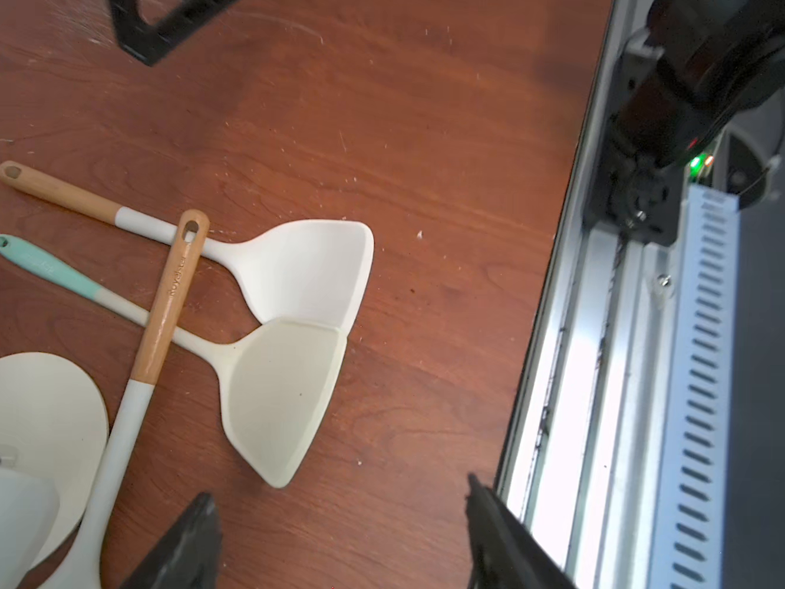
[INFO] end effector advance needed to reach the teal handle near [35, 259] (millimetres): 231
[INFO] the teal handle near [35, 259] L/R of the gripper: left
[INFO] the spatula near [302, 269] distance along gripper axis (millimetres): 208
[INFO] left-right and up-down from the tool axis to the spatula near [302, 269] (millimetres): 33 left; 43 down
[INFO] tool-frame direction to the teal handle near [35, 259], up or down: down
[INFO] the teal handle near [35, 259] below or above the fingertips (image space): above
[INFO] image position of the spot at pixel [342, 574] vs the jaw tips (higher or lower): lower
